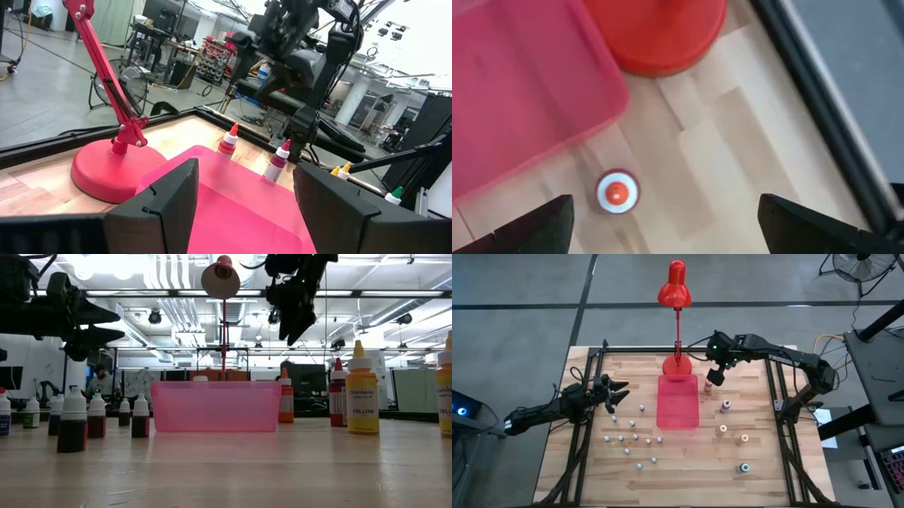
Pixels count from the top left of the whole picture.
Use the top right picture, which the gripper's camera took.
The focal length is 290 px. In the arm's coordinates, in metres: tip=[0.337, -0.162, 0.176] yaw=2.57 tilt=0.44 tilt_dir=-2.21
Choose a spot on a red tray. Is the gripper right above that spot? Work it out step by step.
Red tray: pixel (458, 108)
Going straight down, the gripper lands at: (650, 195)
Gap right in the picture ≈ -0.186 m
Gap up in the picture ≈ 0.085 m
Picture right, in the arm's axes = (cos(yaw), sin(yaw)) = (cos(2.57), sin(2.57)) = (-0.841, 0.541)
Picture up, in the arm's axes = (-sin(yaw), cos(yaw)) = (-0.541, -0.841)
Move = gap right × picture right + gap up × picture up = -0.186 × (-0.841, 0.541) + 0.085 × (-0.541, -0.841) = (0.110, -0.172) m
New position = tip + move = (0.337, -0.162) + (0.110, -0.172) = (0.447, -0.334) m
Distance to move = √(0.110² + (-0.172)²) = 0.204 m
Lined up (within 0.02 m)? 0.204 ≥ 0.02, so no
